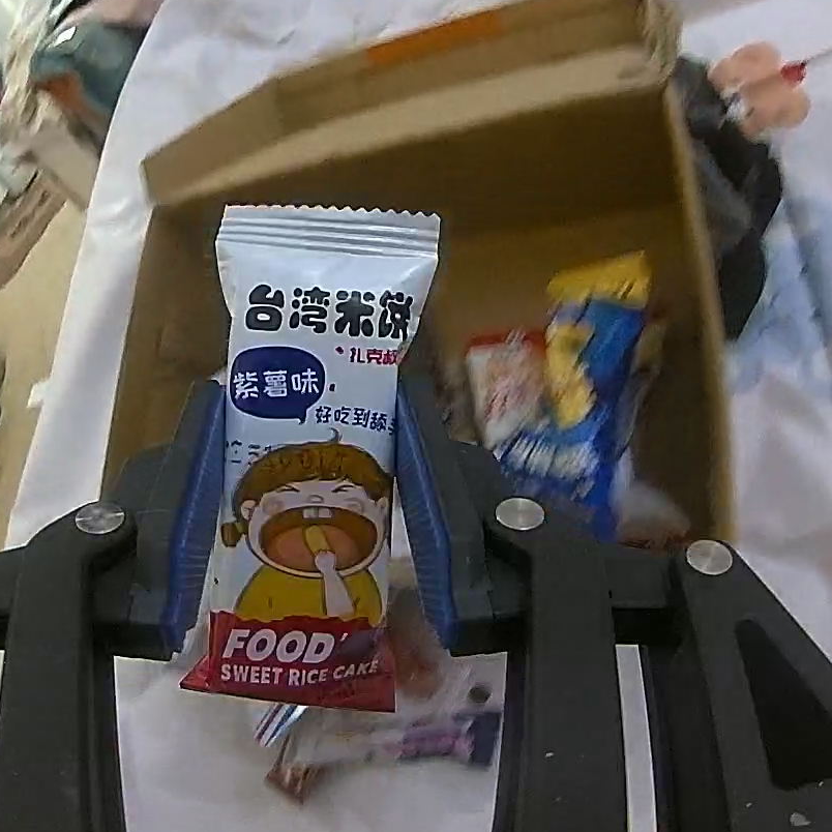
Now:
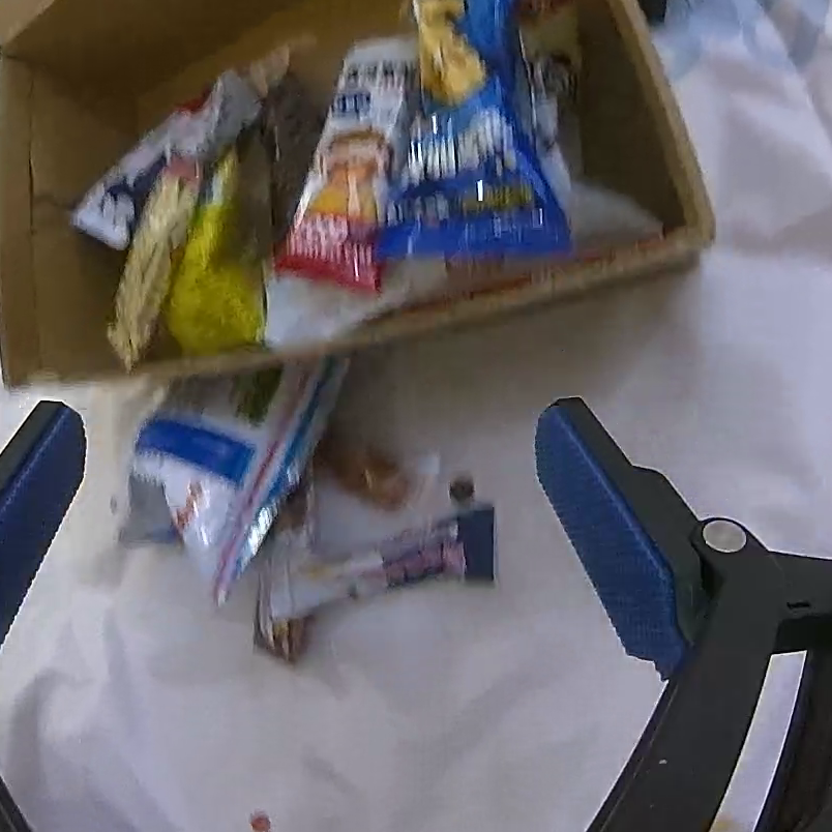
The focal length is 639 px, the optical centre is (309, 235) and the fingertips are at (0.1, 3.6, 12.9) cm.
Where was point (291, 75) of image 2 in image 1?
[423, 328]
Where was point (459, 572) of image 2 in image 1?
[464, 758]
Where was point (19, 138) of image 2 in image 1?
[157, 301]
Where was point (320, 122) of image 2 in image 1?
[443, 395]
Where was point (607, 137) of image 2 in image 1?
[667, 442]
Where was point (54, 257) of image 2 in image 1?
[165, 413]
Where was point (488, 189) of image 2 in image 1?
[567, 503]
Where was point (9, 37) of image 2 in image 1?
[167, 202]
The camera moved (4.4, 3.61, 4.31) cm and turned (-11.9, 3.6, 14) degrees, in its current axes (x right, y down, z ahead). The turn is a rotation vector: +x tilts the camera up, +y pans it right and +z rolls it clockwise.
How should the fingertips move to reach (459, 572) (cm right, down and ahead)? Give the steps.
In image 1: (464, 758)
Lens distortion: too large to triangulate
Depth by eye ≈ 19.3 cm
Right of the camera ≈ 5.2 cm
Down from the camera ≈ 11.6 cm
Offset = (right, down, depth) - fingertips = (5.2, 11.6, 19.3) - (0.1, 3.6, 12.9) = (5.1, 8.0, 6.4) cm
Would closing now pinch that exact spot? no
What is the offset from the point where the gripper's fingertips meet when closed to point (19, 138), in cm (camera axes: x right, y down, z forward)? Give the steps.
In image 1: (157, 301)
Lens distortion: too large to triangulate
Depth by eye ≈ 30.0 cm
Right of the camera ≈ -14.8 cm
Down from the camera ≈ -5.0 cm
Offset = (right, down, depth) - fingertips = (-14.8, -5.0, 30.0) - (0.1, 3.6, 12.9) = (-14.9, -8.6, 17.1) cm
Would closing now pinch that exact spot? no
